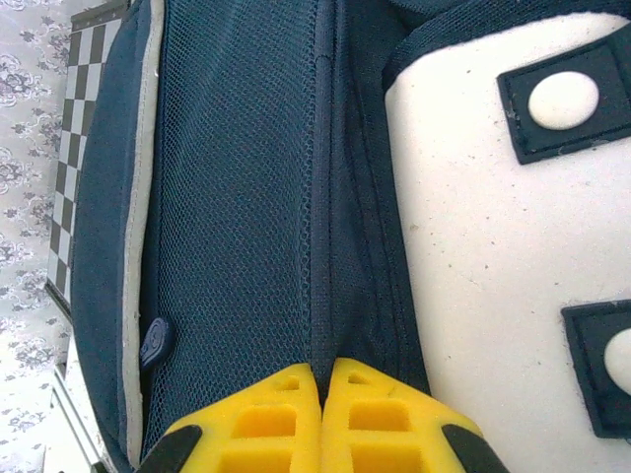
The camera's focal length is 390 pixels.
Report the depth difference of the spot at (x=51, y=64) with respect to the spot at (x=264, y=184). Answer in a sentence.
The depth gap between the spot at (x=264, y=184) and the farther spot at (x=51, y=64) is 0.392m.
How far away from the viewer does the spot at (x=247, y=89) sit? Answer in a sentence.
The image puts the spot at (x=247, y=89) at a depth of 0.123m.
When you look at this picture and think about how far things are from the camera, which would you say is nearer, the spot at (x=5, y=184) or the spot at (x=180, y=427)? Answer in a sentence.
Depth-wise, of the spot at (x=5, y=184) and the spot at (x=180, y=427), the nearer is the spot at (x=180, y=427).
